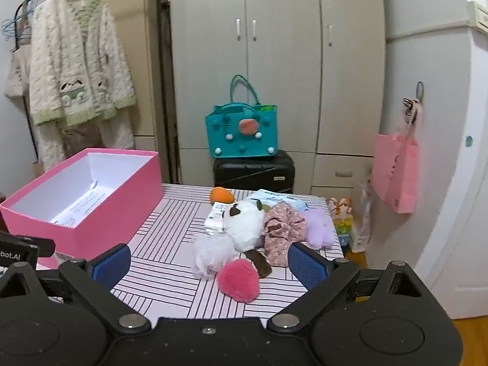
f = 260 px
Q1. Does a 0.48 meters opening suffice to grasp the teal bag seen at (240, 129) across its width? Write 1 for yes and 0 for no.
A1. 1

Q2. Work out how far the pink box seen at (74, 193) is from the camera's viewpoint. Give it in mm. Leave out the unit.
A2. 541

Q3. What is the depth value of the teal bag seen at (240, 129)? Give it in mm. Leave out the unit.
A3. 1030

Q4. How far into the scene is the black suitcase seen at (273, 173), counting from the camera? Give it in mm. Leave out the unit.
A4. 1073

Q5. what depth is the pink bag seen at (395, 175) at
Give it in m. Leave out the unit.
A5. 0.830

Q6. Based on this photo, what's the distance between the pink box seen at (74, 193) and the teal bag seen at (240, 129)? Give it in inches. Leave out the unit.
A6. 27.7

